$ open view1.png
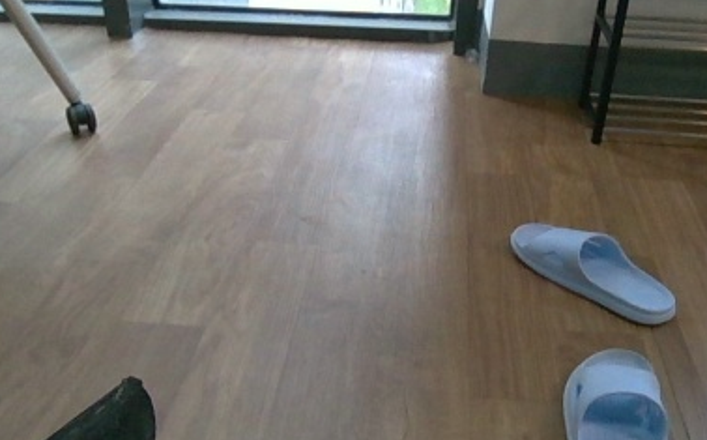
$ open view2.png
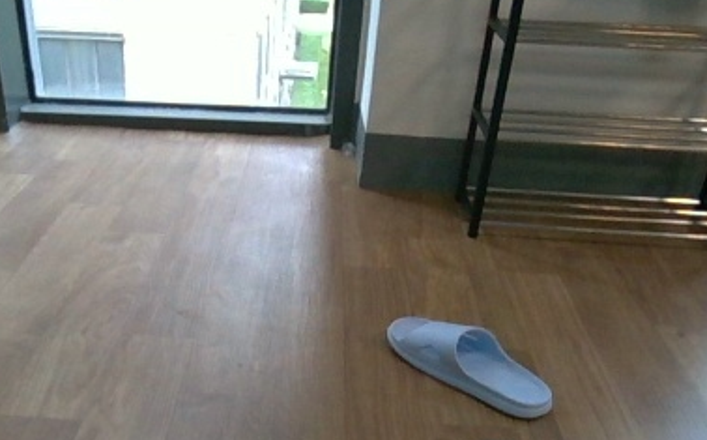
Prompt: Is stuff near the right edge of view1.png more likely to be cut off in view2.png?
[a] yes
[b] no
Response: b

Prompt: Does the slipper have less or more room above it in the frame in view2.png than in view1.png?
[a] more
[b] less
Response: a

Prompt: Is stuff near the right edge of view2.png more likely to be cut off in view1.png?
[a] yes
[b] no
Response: a

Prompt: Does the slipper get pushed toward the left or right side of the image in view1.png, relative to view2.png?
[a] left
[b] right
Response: b

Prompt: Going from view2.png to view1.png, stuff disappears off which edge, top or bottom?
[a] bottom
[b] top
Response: b

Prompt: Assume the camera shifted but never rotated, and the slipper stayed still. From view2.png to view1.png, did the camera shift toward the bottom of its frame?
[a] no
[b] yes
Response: b

